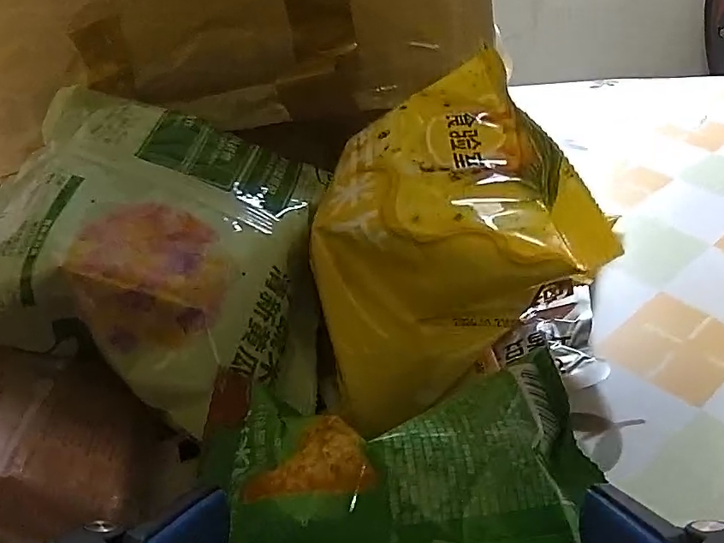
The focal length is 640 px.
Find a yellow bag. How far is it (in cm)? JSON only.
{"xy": [449, 255], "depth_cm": 16.9}
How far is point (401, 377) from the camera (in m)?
0.195
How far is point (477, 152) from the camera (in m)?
0.186
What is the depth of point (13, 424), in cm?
18.0
